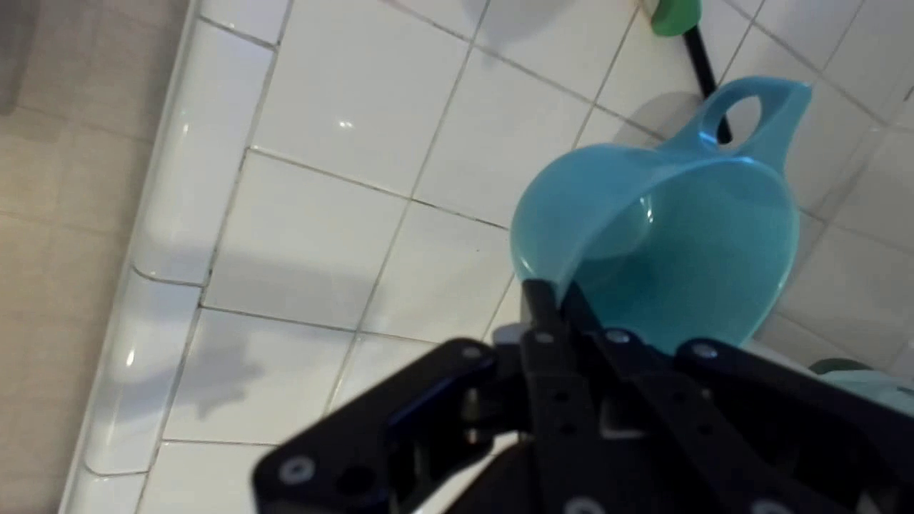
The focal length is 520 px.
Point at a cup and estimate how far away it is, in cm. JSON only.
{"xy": [685, 258], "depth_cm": 22.0}
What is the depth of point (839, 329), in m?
0.559
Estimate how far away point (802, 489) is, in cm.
7.3
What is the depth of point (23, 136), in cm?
109.3
